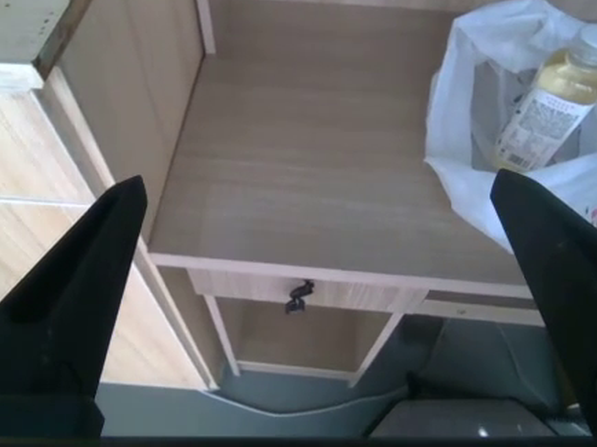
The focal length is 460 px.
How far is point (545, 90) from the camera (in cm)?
46.1
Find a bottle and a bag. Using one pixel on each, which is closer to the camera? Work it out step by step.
Bottle: at (572, 77), depth ≈ 44.2 cm
Bag: at (505, 36), depth ≈ 58.5 cm
Comparison: 44.2 < 58.5
Answer: bottle
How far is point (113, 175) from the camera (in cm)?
39.0
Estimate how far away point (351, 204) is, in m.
0.528
